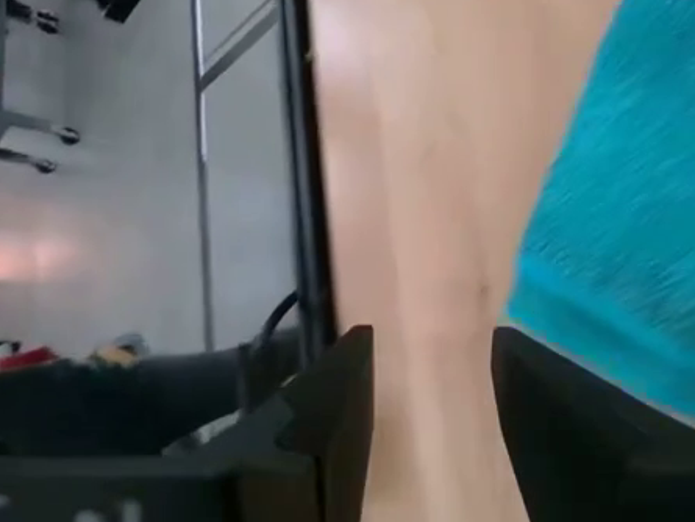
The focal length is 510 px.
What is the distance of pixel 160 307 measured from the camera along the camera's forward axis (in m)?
2.293

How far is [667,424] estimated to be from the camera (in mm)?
62

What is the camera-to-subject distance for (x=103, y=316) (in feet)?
9.170

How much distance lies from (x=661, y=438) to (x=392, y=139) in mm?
207

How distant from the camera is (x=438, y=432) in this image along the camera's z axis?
21.4cm

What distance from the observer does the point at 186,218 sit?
2154mm

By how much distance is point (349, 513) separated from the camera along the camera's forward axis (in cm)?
7.7

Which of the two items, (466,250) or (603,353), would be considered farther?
(466,250)

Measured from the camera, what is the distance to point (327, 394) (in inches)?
2.89

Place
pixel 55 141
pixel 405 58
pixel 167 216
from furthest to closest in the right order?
pixel 55 141 → pixel 167 216 → pixel 405 58

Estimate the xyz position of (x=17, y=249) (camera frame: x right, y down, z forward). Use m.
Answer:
(-2.405, -0.086, 3.977)

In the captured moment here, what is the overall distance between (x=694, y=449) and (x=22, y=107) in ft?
13.845

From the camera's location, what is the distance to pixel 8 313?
401.7 cm

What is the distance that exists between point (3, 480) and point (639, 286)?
14.7 centimetres

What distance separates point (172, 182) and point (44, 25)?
232.0cm

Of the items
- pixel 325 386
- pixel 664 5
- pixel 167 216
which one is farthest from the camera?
pixel 167 216

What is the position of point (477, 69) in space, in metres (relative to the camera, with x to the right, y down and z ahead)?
(0.055, -0.081, 0.211)

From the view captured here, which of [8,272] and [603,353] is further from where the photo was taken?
[8,272]

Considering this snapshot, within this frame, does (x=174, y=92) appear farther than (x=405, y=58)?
Yes

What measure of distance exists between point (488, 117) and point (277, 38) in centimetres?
18.2

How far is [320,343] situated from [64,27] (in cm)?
418.3

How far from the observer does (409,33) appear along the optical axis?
24.3cm

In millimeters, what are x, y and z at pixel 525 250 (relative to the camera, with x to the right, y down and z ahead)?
(60, -3, 166)
